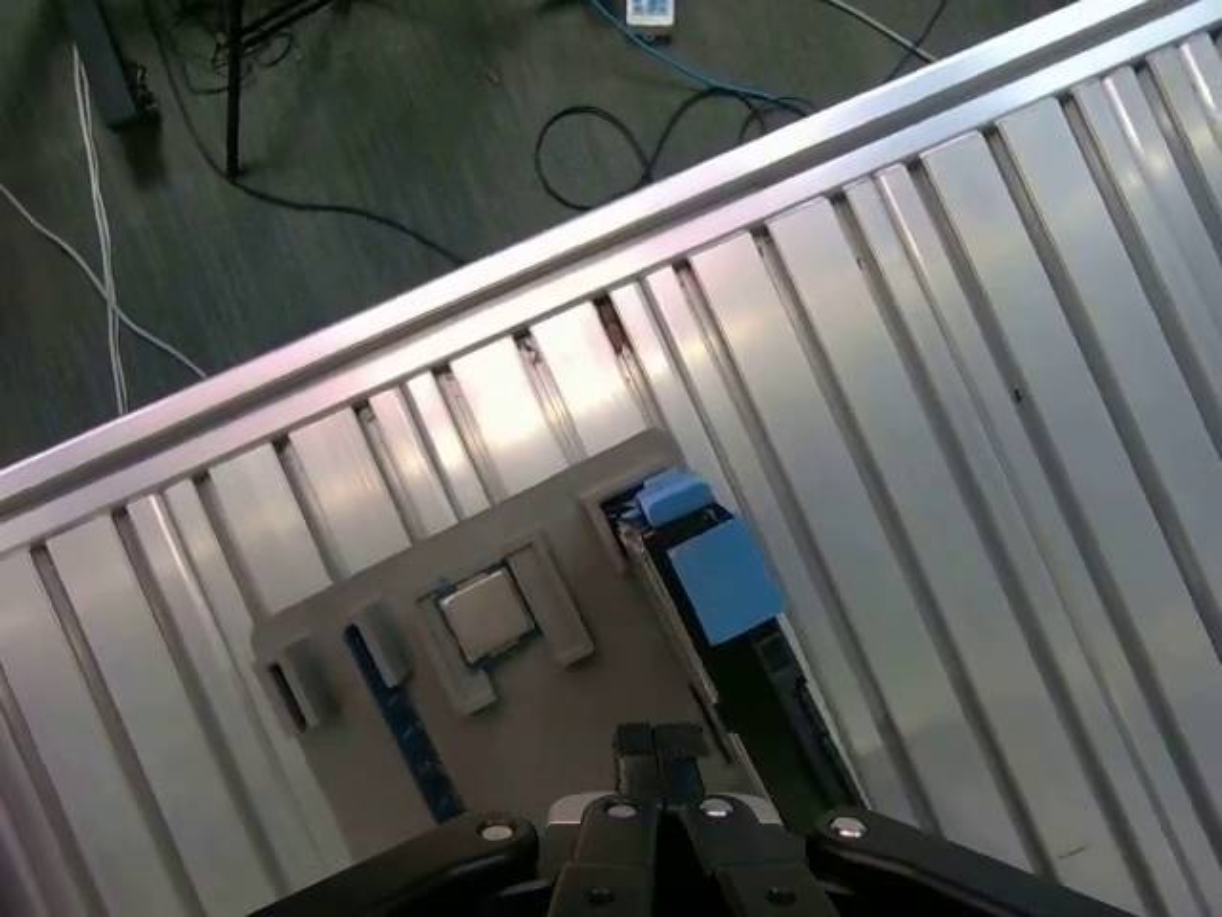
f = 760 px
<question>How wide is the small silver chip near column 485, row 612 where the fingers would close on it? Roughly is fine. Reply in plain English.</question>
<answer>roughly 31 mm</answer>
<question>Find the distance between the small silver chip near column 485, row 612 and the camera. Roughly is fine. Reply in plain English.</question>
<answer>324 mm or so.</answer>
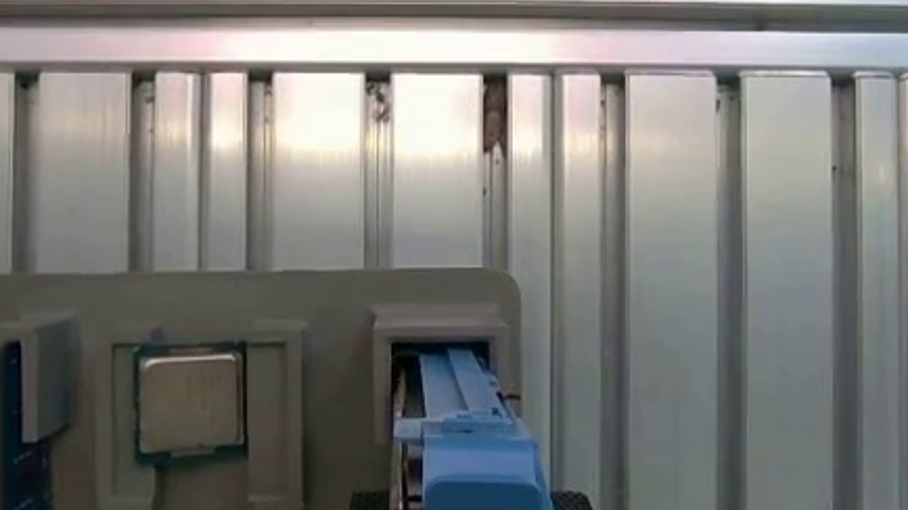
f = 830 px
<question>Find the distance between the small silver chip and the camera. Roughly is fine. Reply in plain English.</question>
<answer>262 mm or so.</answer>
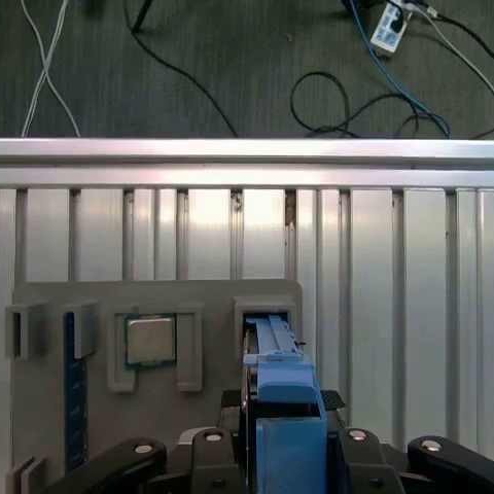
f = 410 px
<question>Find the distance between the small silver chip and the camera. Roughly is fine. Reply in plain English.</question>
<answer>281 mm or so.</answer>
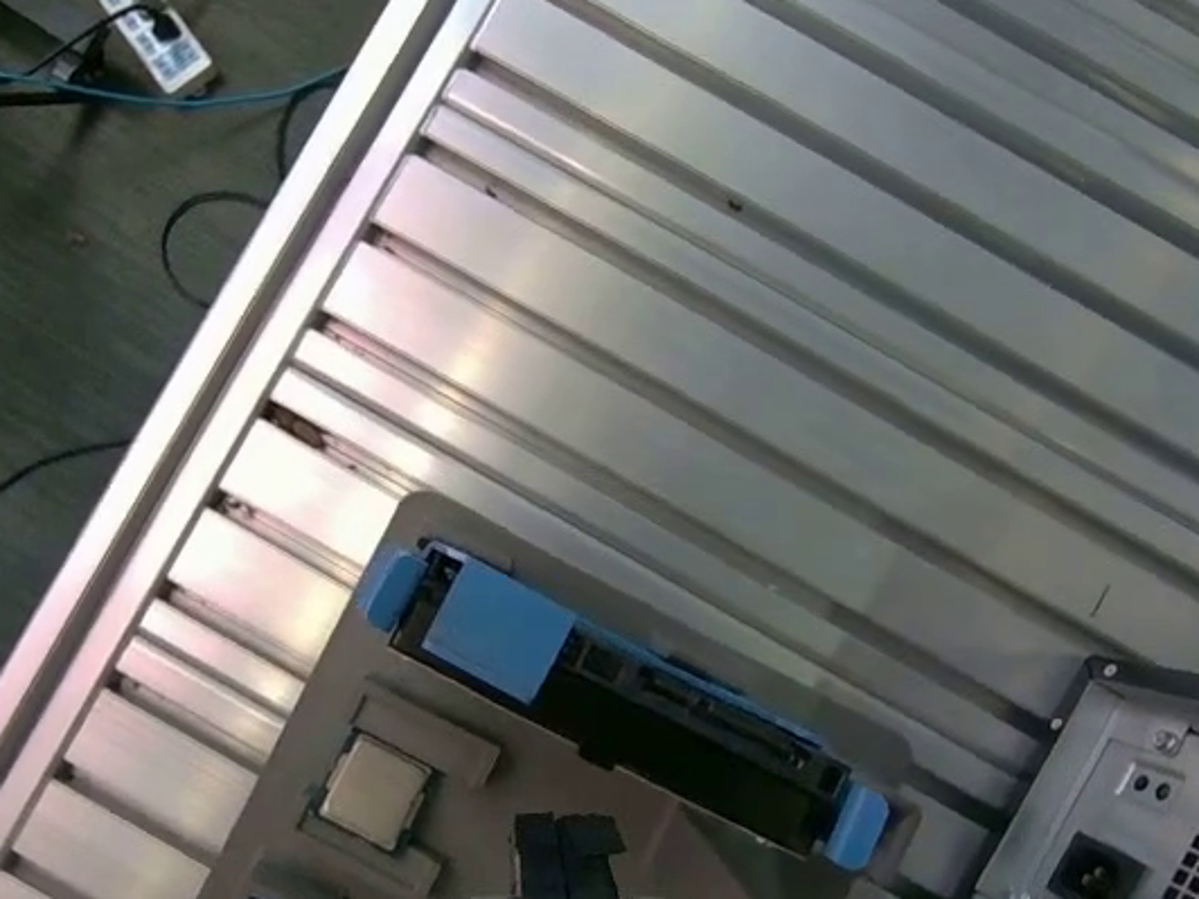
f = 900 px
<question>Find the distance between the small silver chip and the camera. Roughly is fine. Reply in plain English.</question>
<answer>324 mm or so.</answer>
